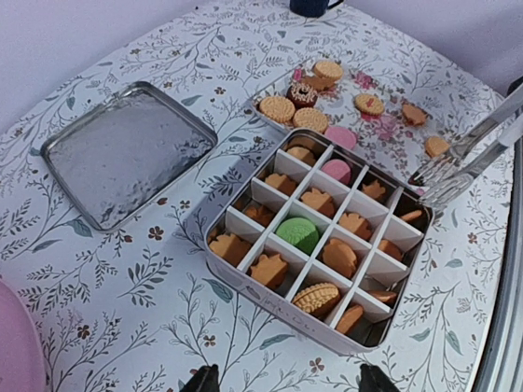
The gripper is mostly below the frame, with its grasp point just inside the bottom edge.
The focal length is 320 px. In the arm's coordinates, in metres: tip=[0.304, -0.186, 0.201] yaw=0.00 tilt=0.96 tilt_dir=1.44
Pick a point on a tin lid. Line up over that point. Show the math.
Tin lid: at (122, 153)
Going straight down, the gripper lands at: (251, 379)
Error right in the image ≈ -0.175 m
Error up in the image ≈ 0.239 m
Image right, in the arm's axes = (cos(yaw), sin(yaw)) = (cos(0.00), sin(0.00)) = (1.000, 0.000)
Image up, in the arm's axes = (-sin(yaw), cos(yaw)) = (0.000, 1.000)
Move = error right × image right + error up × image up = -0.175 × (1.000, 0.000) + 0.239 × (0.000, 1.000) = (-0.175, 0.239) m
New position = tip + move = (0.304, -0.186) + (-0.175, 0.239) = (0.129, 0.053) m
Distance to move = √((-0.175)² + 0.239²) = 0.296 m
Lined up before moving (within 0.02 m)? 0.296 ≥ 0.02, so no
